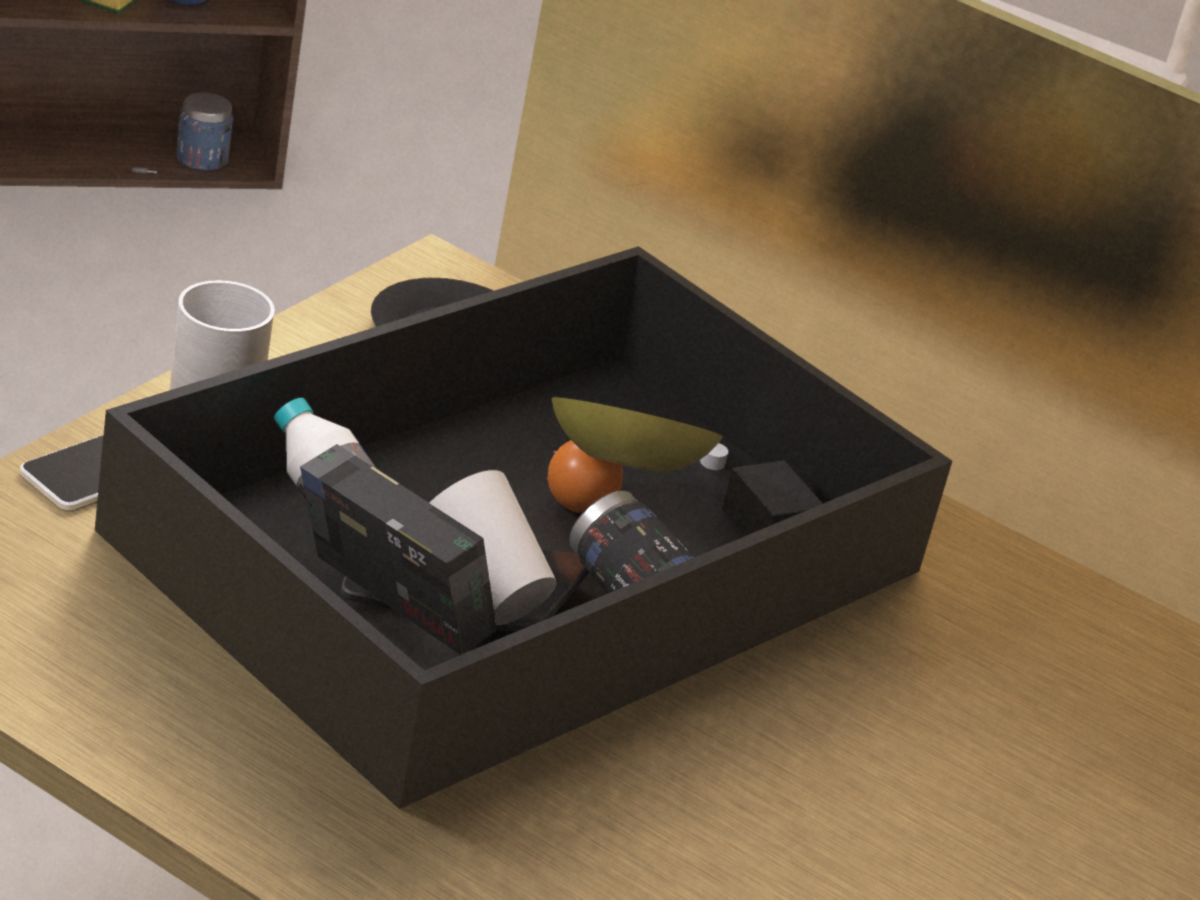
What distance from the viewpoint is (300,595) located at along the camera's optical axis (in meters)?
2.047

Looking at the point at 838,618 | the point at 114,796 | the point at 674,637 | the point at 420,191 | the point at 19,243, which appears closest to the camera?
the point at 114,796

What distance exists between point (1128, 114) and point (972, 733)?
0.599 metres

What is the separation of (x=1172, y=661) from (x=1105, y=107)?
0.502 metres

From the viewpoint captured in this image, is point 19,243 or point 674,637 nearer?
point 674,637

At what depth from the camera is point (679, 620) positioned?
2167mm

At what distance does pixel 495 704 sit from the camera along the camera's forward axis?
2.044 meters

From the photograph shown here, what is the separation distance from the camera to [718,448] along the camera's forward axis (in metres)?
2.487

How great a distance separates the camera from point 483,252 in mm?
4102

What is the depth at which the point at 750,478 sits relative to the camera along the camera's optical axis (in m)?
2.397

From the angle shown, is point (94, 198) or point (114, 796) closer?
point (114, 796)

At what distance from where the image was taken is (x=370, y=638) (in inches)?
78.62

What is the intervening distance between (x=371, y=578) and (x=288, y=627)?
0.090 metres

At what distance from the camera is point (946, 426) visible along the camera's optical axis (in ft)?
8.797

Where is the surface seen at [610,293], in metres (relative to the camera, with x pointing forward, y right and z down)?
(2.552, 0.010, -0.147)

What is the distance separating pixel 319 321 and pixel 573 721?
60.9 centimetres

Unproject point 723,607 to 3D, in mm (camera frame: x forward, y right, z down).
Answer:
(2205, 100, 128)
